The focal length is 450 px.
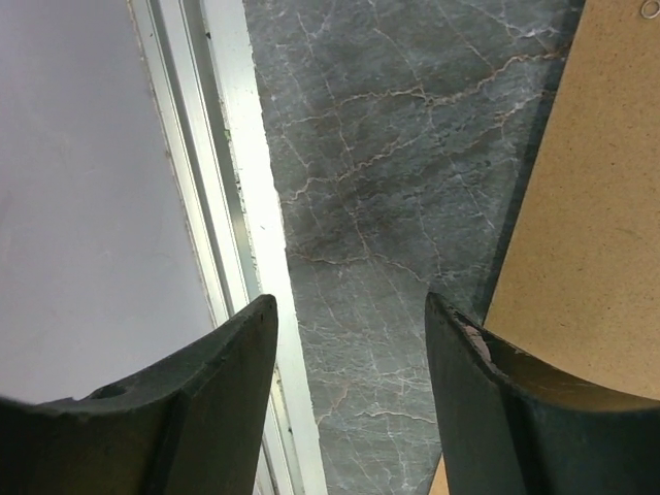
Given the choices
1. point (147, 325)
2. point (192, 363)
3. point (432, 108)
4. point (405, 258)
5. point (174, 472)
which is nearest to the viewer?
point (174, 472)

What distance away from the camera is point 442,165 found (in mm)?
128

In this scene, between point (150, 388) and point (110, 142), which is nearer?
point (150, 388)

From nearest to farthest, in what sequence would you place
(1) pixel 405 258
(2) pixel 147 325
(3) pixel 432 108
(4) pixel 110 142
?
1. (3) pixel 432 108
2. (1) pixel 405 258
3. (4) pixel 110 142
4. (2) pixel 147 325

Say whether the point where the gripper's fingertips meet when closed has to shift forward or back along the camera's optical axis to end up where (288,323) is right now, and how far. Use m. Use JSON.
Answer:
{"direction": "forward", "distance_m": 0.032}

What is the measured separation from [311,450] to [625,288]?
154 mm

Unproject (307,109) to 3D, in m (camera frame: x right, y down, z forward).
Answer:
(-0.007, -0.042, 0.136)

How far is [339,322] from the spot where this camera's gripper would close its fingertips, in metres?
0.021

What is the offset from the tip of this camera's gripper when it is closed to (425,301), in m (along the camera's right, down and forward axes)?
(0.026, -0.001, 0.001)

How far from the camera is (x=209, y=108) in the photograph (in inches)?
6.11

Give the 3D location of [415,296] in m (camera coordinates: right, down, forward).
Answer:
(0.029, 0.017, 0.151)

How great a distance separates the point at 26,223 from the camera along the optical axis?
0.537ft

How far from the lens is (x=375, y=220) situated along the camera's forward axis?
144 mm

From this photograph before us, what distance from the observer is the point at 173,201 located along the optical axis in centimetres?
23.2

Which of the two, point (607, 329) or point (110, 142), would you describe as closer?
point (607, 329)

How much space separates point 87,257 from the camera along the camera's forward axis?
0.188 metres

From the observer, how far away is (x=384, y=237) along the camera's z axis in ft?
0.477

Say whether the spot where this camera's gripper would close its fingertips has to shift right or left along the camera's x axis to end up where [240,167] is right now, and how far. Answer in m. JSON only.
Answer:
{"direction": "left", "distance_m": 0.038}

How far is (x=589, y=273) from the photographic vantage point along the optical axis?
0.408 ft

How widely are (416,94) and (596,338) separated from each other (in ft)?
0.302

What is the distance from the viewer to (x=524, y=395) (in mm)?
65

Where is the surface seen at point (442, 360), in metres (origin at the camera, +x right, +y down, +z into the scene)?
(0.030, 0.030, 0.117)

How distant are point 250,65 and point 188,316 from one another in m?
0.155

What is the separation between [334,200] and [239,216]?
0.141ft

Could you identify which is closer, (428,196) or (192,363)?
(192,363)

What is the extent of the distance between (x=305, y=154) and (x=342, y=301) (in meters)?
0.055

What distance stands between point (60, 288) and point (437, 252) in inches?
5.70
